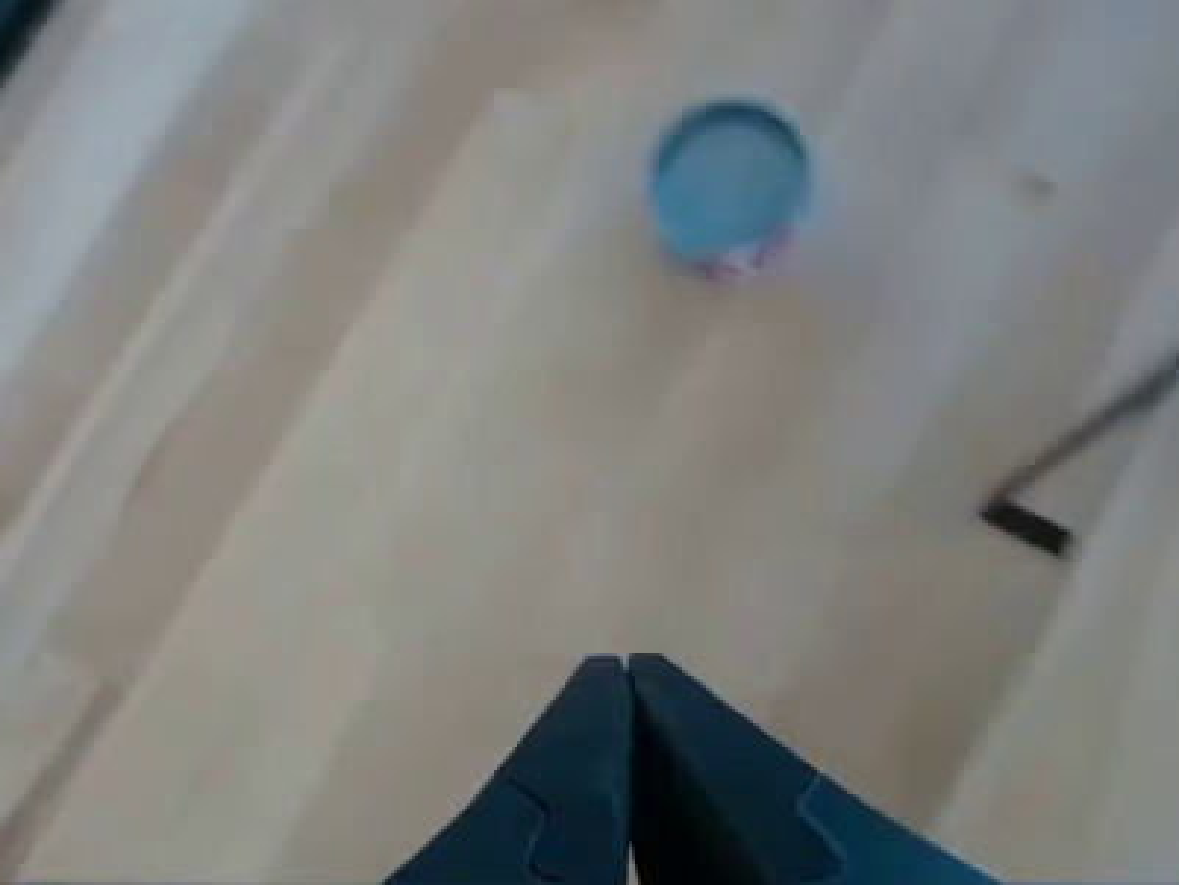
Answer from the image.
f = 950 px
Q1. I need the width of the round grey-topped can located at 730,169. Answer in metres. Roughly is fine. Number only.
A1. 0.06

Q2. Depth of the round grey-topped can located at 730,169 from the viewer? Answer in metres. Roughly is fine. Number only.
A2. 0.38

